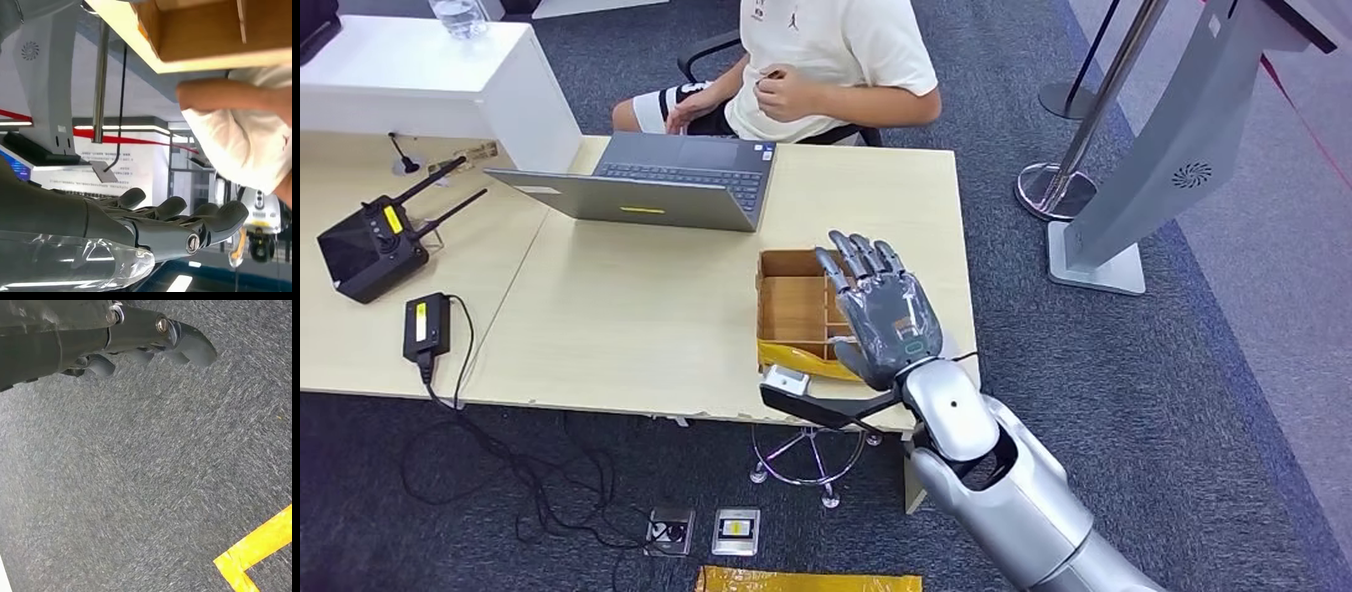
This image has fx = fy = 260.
hey which is further back, the point at (x=255, y=253) or the point at (x=242, y=50)

The point at (x=255, y=253)

Please determine how far apart the box near (x=259, y=25) and the point at (x=255, y=253) are. No need to be exact.

1977 mm

Find the distance between the box near (x=259, y=25) and the camera. No need to be exact.

254 mm

Work out which of the point at (x=34, y=133) and the point at (x=252, y=226) is closer to the camera.

The point at (x=34, y=133)

please estimate depth for the point at (x=219, y=22)
No need to be exact.

275 mm

Please report the distance between the lens and the point at (x=182, y=42). No need to be exact.

290 mm

Let me know whether the point at (x=189, y=26) is farther from the camera than 220 mm. (yes/no)

Yes

need distance the point at (x=219, y=22) to the point at (x=182, y=42)
No need to be exact.

43 mm

